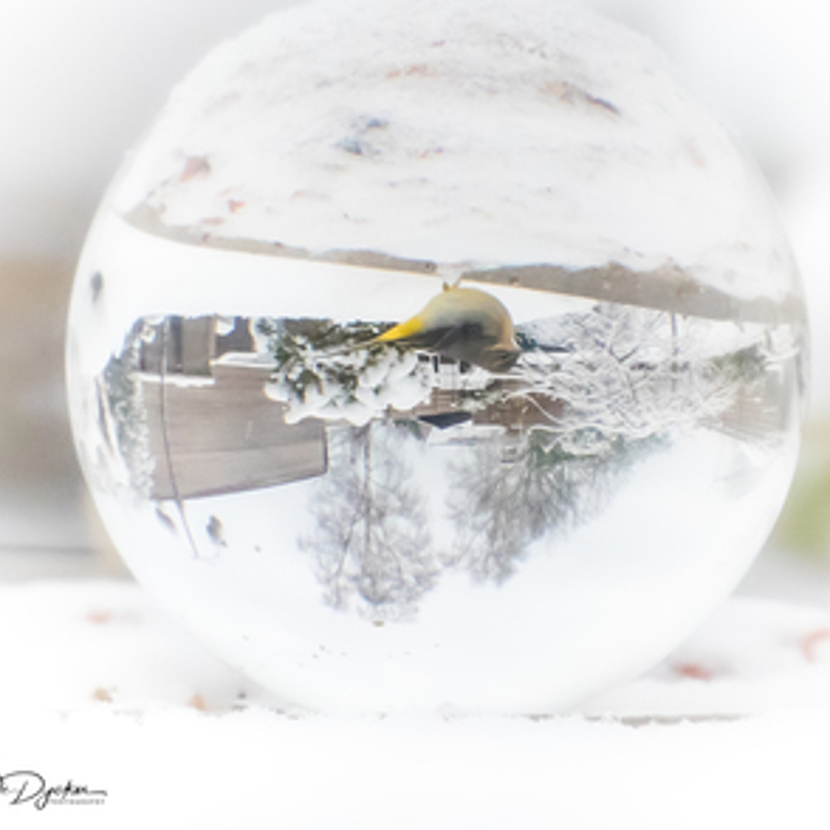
narrower than 4cm, the crystal ball at pixel x=436, y=354? Return JSON. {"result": false}
